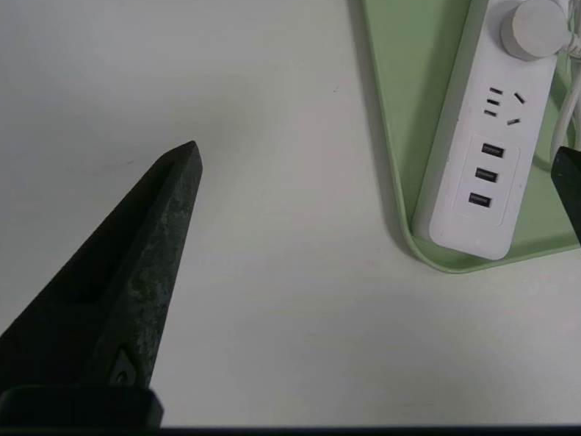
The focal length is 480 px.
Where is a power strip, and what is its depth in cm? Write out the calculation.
Location: (501, 84)
Edge pixels: (454, 61), (550, 86)
Size in the image = √((550 − 454)² + (86 − 61)²) = 99 px
Actual size ≈ 5.5 cm
Depth = focal length × actual size ÷ size in the image = 480 × 5.5 ÷ 99 = 26.7 cm
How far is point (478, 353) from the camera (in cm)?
28.7
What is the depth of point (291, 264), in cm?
27.3
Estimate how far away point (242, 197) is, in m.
0.270
